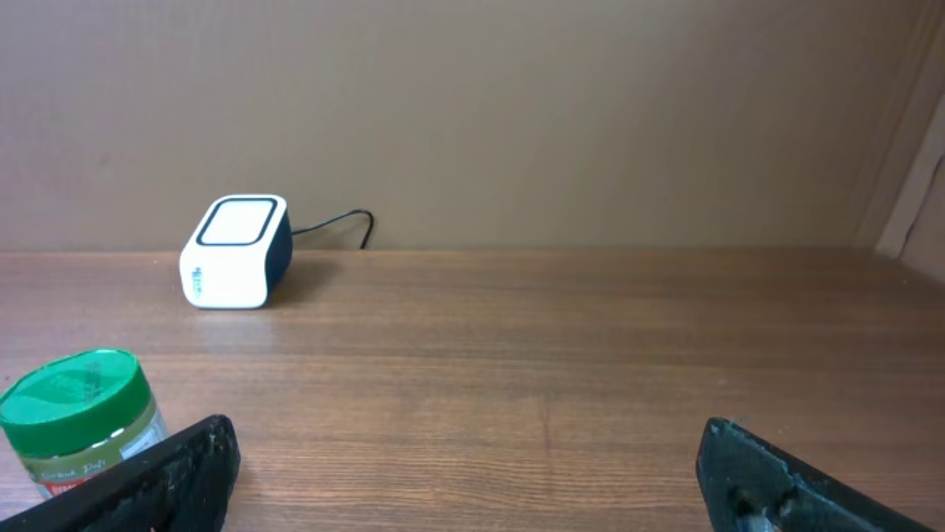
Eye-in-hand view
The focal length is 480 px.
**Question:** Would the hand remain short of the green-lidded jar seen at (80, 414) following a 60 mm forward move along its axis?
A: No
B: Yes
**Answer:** B

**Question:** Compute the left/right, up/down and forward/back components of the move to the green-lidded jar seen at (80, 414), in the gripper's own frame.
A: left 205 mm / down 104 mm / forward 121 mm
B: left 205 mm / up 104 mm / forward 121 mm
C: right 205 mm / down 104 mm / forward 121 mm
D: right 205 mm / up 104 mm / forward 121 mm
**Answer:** A

